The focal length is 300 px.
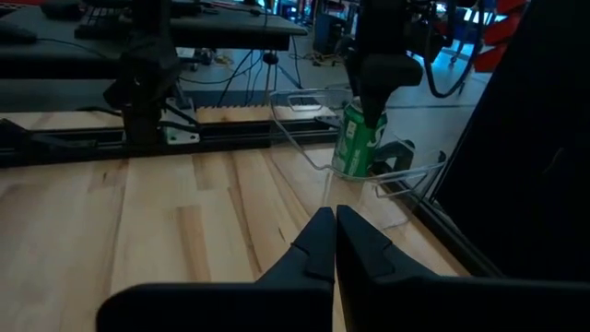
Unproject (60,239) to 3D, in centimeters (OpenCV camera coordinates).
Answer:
(-26.1, 8.0, 32.4)

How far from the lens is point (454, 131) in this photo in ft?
9.748

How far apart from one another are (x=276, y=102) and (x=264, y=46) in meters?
0.235

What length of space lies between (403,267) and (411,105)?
12.046ft

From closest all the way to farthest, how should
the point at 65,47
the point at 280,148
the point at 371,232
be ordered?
the point at 371,232 → the point at 280,148 → the point at 65,47

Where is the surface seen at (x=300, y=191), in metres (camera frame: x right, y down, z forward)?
(0.003, 0.037, 0.451)

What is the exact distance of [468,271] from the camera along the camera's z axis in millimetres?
359

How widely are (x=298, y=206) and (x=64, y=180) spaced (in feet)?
1.052

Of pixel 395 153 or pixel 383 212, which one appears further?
pixel 395 153

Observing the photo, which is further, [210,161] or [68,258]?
[210,161]

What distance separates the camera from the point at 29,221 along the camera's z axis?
0.338 m

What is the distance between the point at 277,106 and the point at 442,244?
18.57 inches

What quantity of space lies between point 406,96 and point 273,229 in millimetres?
3694

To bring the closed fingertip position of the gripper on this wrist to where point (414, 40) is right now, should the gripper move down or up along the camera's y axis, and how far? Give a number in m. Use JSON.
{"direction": "up", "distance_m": 0.177}

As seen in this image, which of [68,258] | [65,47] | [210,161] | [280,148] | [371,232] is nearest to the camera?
[371,232]

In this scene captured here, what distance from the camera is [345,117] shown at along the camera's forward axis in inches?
17.38

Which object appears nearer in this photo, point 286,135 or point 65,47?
point 286,135

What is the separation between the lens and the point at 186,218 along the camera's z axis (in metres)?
0.375

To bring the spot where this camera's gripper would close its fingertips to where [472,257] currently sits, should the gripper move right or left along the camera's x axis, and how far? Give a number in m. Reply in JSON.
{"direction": "right", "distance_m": 0.200}

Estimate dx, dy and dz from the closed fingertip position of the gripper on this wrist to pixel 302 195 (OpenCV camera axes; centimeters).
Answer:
(-0.4, 2.5, 33.4)

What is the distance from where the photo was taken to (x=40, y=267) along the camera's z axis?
0.293 m

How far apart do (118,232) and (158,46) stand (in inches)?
9.64

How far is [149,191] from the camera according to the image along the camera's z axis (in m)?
0.408

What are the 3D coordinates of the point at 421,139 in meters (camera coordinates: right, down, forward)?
(1.111, -0.241, 2.695)

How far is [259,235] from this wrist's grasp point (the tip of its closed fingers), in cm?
27.3

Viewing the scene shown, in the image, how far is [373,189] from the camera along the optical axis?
48.0 cm

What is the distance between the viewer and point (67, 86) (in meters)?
0.667
